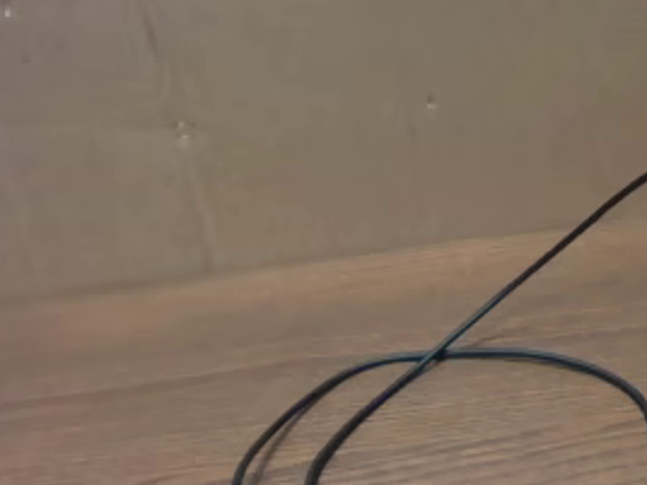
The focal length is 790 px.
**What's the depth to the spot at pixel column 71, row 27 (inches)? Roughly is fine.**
24 inches.

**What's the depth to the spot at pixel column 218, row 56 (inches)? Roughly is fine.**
24 inches.

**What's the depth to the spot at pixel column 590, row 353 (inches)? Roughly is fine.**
17 inches.

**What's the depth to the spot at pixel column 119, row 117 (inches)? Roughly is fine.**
25 inches.

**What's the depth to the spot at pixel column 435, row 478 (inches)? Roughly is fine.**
15 inches.

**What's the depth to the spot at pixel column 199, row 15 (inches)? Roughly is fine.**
23 inches.

